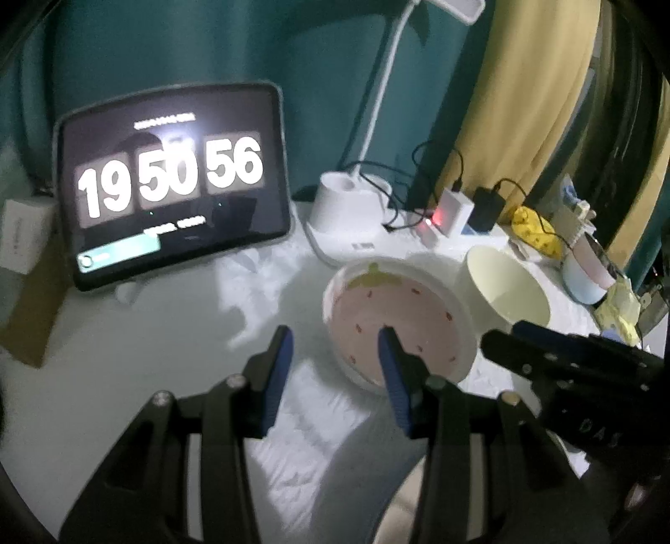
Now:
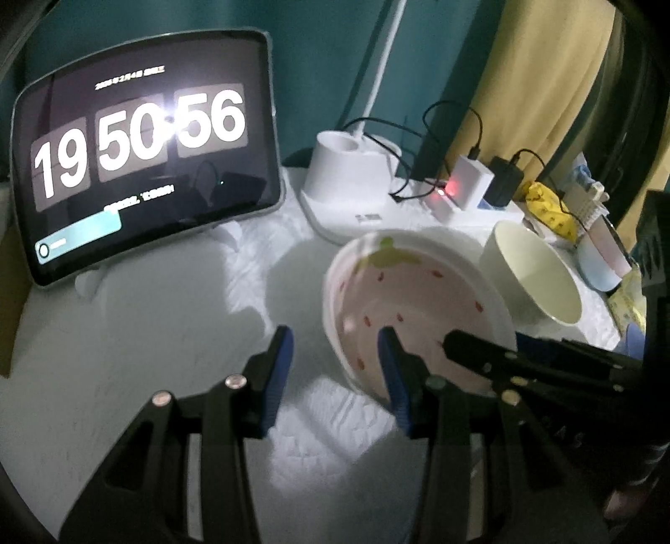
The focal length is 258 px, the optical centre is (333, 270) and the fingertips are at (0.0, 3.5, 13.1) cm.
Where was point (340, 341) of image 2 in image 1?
[337, 345]
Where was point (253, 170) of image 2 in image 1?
[268, 205]
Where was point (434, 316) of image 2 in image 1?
[414, 326]
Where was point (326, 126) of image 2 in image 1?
[329, 166]
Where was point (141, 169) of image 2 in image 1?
[178, 202]
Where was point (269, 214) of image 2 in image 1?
[280, 243]
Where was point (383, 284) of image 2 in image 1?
[371, 300]
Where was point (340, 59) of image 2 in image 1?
[340, 107]
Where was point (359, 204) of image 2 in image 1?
[356, 234]
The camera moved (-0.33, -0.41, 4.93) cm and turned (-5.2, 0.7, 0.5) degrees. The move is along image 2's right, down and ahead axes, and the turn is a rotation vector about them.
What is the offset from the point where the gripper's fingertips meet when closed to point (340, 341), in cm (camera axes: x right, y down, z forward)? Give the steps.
Same point in image 1: (337, 345)
Lens distortion: too large to triangulate
Depth by eye ≈ 13.7 cm
Right of the camera = (x - centre x) × depth / focal length = (340 - 333) × 13.7 / 258 = 0.4 cm
Down from the camera = (y - centre y) × depth / focal length = (341 - 270) × 13.7 / 258 = 3.8 cm
From the fingertips = (right, down, depth) - fingertips = (0.4, 3.8, 13.7) - (0.0, 3.5, 13.1) = (0.4, 0.3, 0.6) cm
Would closing now pinch that exact spot? maybe
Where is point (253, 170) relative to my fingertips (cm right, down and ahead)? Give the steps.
Same point in image 1: (268, 205)
Lens distortion: too large to triangulate
Depth by eye ≈ 19.4 cm
Right of the camera ≈ -6.6 cm
Down from the camera ≈ -8.2 cm
From the fingertips = (right, down, depth) - fingertips = (-6.6, -8.2, 19.4) - (0.0, 3.5, 13.1) = (-6.6, -11.7, 6.3) cm
Would closing now pinch that exact spot? no
